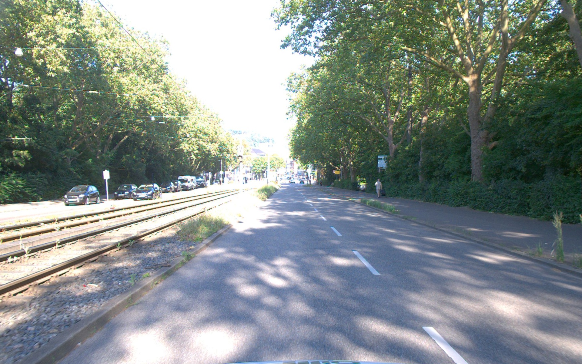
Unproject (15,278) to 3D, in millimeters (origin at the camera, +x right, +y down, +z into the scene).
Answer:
(-4603, 1557, 8049)

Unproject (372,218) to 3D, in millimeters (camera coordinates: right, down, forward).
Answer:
(3441, 1705, 21947)

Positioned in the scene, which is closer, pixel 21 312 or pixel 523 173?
pixel 21 312

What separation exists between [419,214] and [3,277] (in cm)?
1831

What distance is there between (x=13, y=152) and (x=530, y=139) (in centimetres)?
3530

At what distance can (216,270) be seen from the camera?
8.63 m

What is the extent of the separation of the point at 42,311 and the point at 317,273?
4.34 m

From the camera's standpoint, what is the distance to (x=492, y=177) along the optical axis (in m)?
23.5

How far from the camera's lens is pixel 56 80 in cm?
3168

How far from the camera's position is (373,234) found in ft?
50.4

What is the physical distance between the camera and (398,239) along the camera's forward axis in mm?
13883

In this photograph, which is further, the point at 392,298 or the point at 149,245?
the point at 149,245

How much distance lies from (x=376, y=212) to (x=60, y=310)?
2239 centimetres

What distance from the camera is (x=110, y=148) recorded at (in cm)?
6756

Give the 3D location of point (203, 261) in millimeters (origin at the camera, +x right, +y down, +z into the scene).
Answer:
(-1800, 1535, 9551)

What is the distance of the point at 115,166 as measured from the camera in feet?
219

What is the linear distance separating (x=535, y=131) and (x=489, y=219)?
3607 mm

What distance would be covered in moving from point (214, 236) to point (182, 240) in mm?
1119

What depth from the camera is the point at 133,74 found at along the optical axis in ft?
165

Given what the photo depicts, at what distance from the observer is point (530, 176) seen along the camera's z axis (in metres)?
21.6

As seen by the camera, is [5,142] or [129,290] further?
[5,142]

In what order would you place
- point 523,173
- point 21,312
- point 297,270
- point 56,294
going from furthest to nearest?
point 523,173 → point 297,270 → point 56,294 → point 21,312

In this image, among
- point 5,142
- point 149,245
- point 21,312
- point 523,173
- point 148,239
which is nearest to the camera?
point 21,312
